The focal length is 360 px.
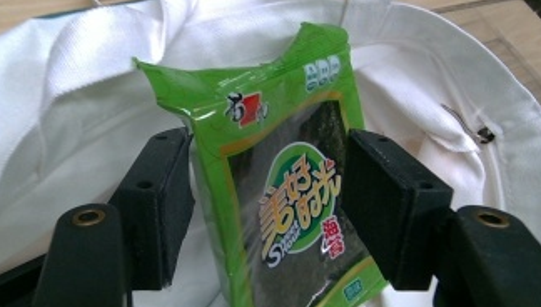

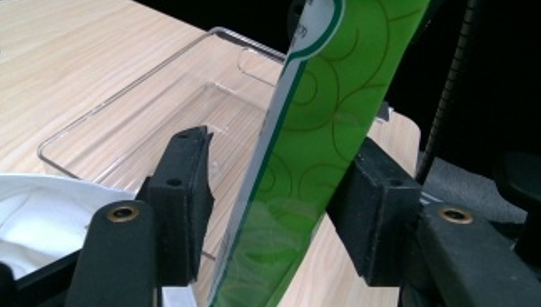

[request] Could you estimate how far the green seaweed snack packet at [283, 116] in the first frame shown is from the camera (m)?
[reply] Maybe 0.148 meters.
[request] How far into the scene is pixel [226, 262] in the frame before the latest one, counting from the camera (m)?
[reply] Looks like 0.134 meters.
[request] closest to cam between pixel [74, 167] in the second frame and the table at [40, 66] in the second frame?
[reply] Pretty sure it's pixel [74, 167] in the second frame.
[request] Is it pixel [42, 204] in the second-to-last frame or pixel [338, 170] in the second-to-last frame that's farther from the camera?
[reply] Pixel [338, 170] in the second-to-last frame is the more distant one.
